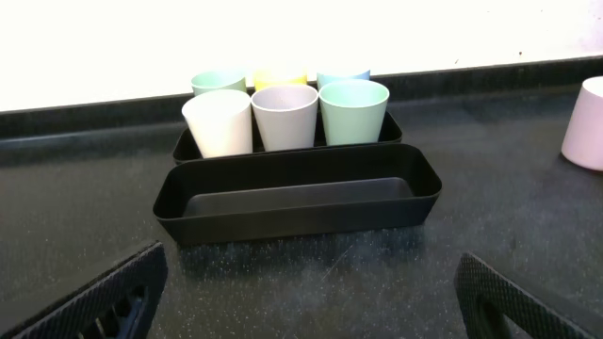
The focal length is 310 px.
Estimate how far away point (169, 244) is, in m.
0.30
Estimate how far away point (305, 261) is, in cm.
27.0
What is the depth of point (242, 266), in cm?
27.1
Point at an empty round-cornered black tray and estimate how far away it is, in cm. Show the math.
Location: (301, 218)
Edges: (154, 205), (440, 180)
Size in pixels = √((440 - 154)² + (205 - 180)²) = 287 px
Physical size ≈ 27.0 cm
Distance = focal length × physical size / size in pixels = 310 × 27.0 / 287 = 29.2 cm
